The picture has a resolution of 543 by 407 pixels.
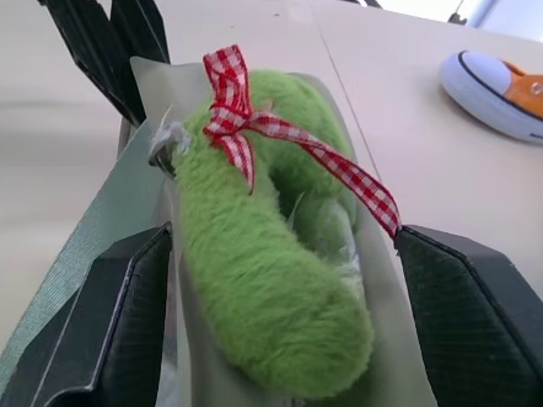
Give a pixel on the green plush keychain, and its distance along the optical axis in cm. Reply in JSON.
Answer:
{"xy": [265, 268], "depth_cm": 8.7}

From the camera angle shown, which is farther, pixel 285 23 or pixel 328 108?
pixel 285 23

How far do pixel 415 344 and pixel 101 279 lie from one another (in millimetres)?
66

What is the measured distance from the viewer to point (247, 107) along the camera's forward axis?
0.104 meters

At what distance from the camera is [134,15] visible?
0.585 feet

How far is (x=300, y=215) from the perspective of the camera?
0.359 feet

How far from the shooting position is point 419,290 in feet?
0.303

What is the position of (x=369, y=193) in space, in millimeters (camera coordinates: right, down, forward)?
(21, -2, 110)

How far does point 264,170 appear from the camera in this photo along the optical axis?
101 millimetres

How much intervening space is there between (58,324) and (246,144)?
0.170ft

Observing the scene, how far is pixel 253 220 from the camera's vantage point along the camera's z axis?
93 mm

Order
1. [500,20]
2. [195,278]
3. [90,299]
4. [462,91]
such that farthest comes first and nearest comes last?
[500,20] → [462,91] → [195,278] → [90,299]

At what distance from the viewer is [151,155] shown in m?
0.119

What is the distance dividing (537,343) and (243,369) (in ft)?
0.154

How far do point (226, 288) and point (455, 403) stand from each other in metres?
0.042

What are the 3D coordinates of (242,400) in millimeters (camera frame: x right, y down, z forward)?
(-5, 37, 89)

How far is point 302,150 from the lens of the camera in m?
0.110

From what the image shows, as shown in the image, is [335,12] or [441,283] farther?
[335,12]
